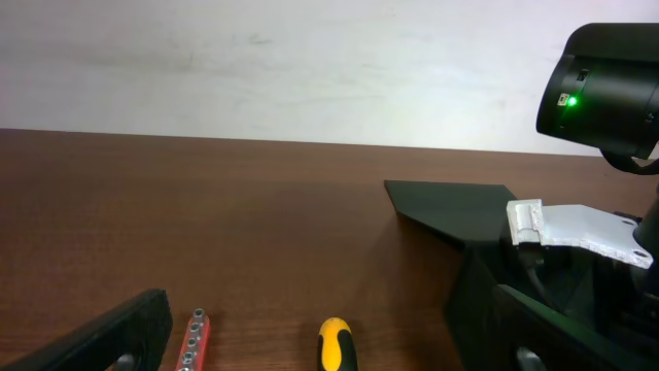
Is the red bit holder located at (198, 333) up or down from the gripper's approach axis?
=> down
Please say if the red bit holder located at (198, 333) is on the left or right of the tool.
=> left
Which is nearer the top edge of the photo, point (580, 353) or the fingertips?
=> the fingertips
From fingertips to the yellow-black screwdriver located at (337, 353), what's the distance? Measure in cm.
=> 16.2
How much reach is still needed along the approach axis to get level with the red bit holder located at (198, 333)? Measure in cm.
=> 10.7
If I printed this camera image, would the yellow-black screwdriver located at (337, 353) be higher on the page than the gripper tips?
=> no
